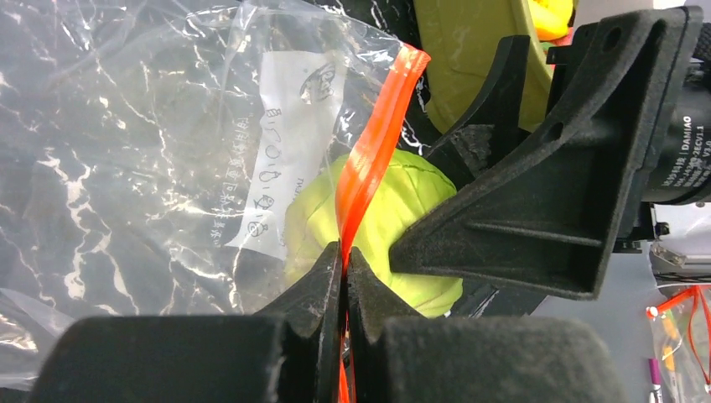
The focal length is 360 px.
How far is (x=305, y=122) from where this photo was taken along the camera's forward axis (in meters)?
0.371

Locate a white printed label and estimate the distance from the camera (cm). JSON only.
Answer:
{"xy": [288, 143], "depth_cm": 36.4}

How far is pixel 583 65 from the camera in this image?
0.126m

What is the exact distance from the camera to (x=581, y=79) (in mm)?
125

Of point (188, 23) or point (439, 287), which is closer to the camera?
point (439, 287)

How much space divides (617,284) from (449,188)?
0.607 m

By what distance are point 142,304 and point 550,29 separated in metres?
0.497

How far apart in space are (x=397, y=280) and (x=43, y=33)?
334mm

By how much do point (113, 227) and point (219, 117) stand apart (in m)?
0.129

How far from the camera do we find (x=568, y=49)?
17.2 cm

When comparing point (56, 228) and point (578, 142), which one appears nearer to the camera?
point (578, 142)

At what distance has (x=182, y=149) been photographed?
317 mm

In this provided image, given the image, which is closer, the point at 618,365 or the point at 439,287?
the point at 439,287

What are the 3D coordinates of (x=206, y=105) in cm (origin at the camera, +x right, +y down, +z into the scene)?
(-13.1, -9.2, 33.2)

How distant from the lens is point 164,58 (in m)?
0.321

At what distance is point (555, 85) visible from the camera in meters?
0.203

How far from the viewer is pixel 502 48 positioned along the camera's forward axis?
0.202 meters

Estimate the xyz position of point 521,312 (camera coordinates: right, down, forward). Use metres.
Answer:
(0.233, 0.146, 0.488)
